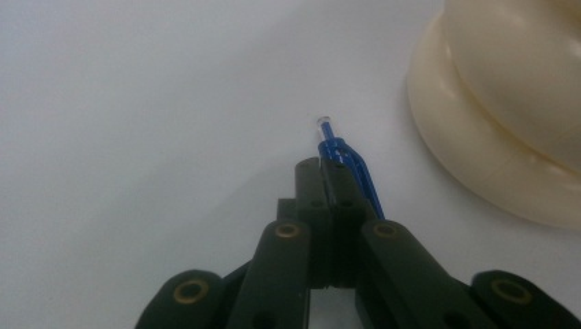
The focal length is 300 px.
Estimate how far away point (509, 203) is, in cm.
9.6
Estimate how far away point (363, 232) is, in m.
0.071
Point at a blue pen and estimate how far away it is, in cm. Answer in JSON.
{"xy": [336, 151], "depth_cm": 9.8}
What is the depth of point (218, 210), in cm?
11.0
